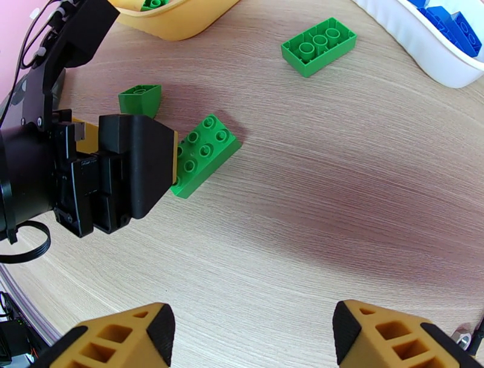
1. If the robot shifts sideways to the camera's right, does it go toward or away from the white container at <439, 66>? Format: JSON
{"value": "toward"}
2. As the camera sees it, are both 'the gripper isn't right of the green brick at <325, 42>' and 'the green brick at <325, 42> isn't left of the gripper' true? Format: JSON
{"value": "yes"}
